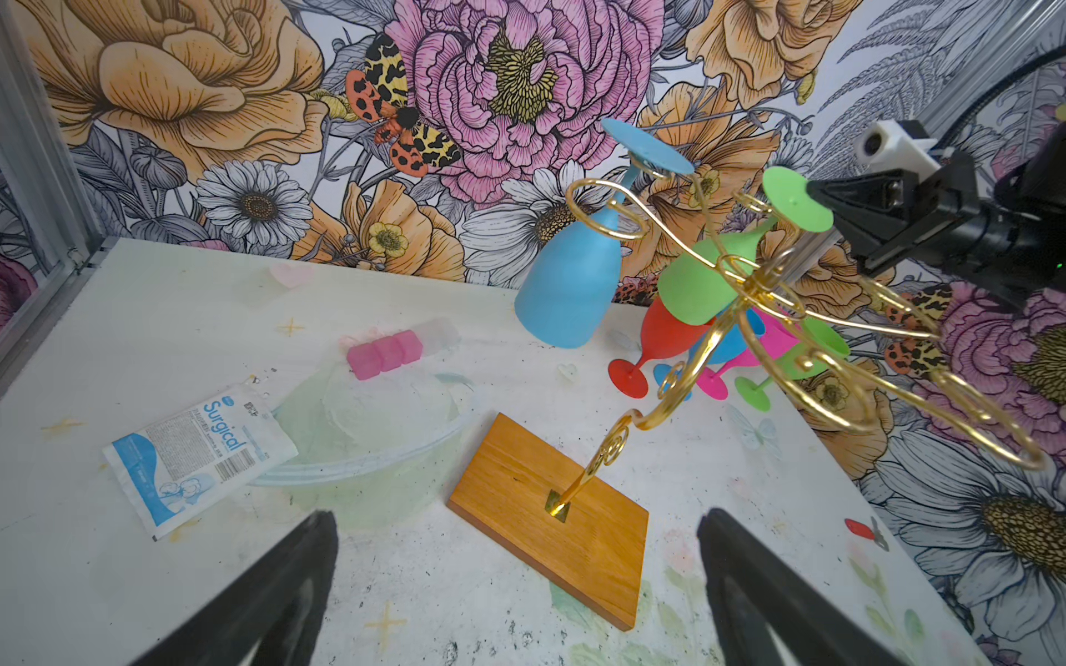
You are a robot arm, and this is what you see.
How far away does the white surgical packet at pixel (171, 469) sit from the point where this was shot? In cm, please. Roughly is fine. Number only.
32
